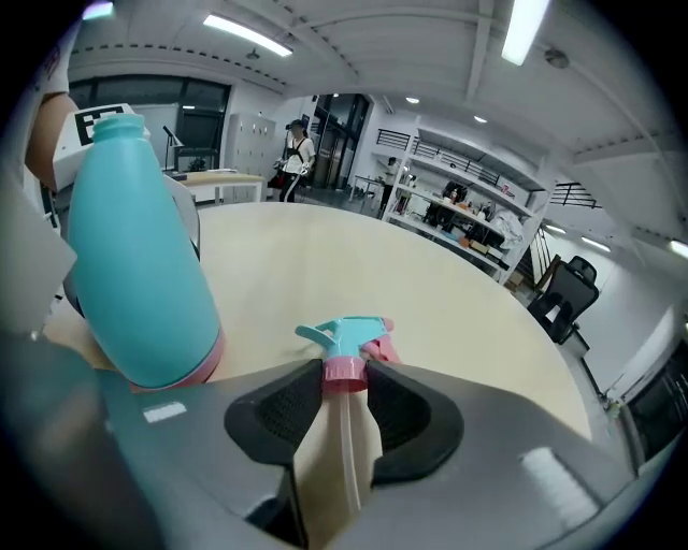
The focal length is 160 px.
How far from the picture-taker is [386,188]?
3998 millimetres

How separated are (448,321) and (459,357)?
65 mm

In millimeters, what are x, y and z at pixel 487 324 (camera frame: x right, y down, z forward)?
(254, 81, 227)

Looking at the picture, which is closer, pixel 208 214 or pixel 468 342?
pixel 468 342

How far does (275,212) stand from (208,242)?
9.66 inches

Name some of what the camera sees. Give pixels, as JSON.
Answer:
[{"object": "bottle", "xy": [134, 268]}]

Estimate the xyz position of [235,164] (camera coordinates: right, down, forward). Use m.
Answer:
(-2.019, -2.132, 2.318)

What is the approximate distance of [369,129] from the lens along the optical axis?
4.466 m

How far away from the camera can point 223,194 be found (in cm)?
247.0

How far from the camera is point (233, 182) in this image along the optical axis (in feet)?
3.456

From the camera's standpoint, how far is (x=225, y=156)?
2.339 meters

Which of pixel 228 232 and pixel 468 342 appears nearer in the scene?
pixel 468 342

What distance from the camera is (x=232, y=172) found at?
1357mm

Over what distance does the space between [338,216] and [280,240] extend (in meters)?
0.307

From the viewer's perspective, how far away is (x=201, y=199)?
250.5cm

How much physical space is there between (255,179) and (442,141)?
93.83 inches

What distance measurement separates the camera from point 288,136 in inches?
112.15

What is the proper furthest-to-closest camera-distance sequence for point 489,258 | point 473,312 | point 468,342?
point 489,258 > point 473,312 > point 468,342
